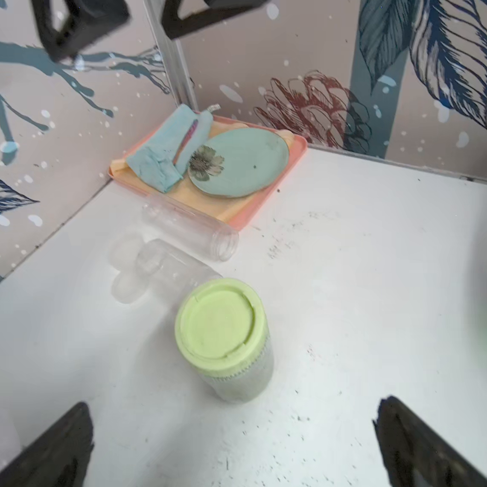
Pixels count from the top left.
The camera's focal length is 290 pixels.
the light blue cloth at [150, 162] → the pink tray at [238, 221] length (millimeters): 257
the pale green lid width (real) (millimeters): 77
